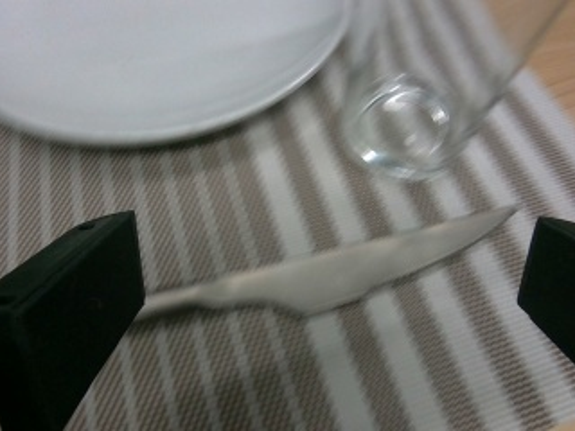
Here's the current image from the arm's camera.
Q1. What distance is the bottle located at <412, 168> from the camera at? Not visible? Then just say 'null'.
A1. null

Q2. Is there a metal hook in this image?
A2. No

Q3. Where in the image do you see the knife, and how far from the camera (in millimetres)? Not visible? Then just say 'null'.
A3. <336, 273>, 145 mm

